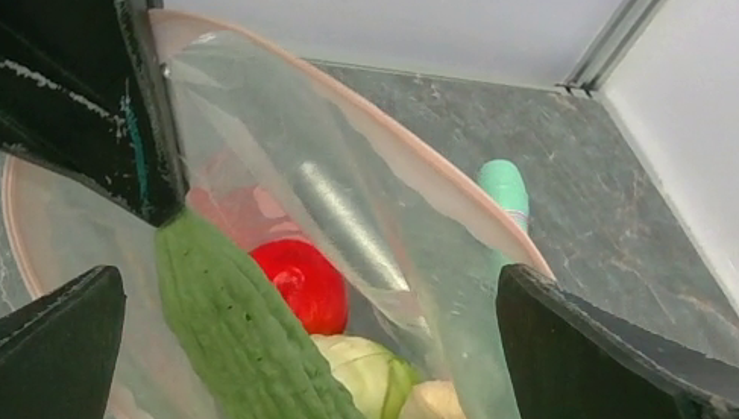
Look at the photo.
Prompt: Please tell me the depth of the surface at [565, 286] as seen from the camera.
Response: 0.583 m

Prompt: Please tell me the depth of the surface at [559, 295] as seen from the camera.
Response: 0.123 m

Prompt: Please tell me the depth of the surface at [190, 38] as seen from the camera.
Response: 0.167 m

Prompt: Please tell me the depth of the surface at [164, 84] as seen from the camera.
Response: 0.170 m

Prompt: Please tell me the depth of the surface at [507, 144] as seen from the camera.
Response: 0.689 m

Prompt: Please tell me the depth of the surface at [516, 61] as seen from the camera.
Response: 0.828 m

